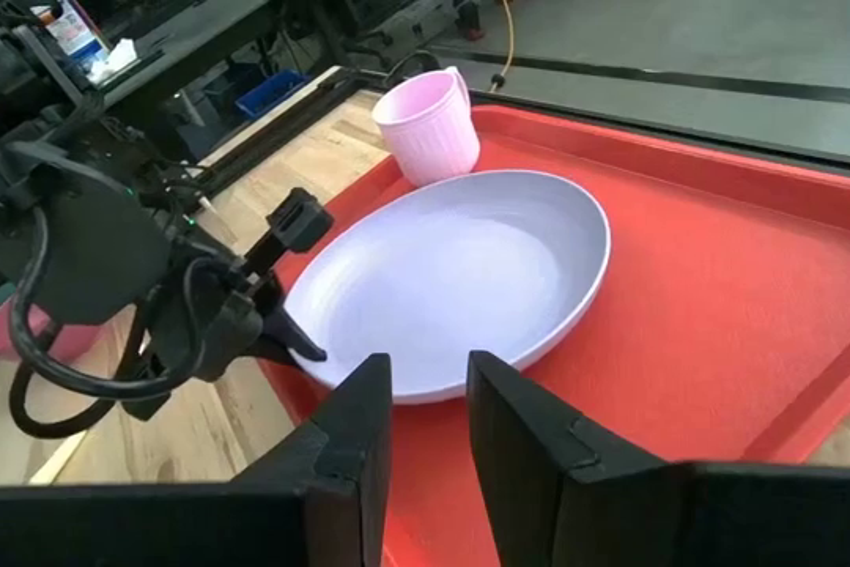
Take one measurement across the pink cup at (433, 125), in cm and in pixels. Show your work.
Real size ≈ 8.1 cm
Endpoints: (386, 139), (469, 116)
Apparent size = √((469 - 386)² + (139 - 116)²) = 86 px
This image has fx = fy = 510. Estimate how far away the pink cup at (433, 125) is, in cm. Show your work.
Depth = focal length × real size / apparent size = 510 × 8.1 / 86 = 48.0 cm
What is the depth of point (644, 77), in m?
2.12
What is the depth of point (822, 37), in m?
1.81
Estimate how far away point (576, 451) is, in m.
0.06
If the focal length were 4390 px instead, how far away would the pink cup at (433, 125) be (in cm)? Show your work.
Depth = focal length × real size / apparent size = 4390 × 8.1 / 86 = 413.5 cm
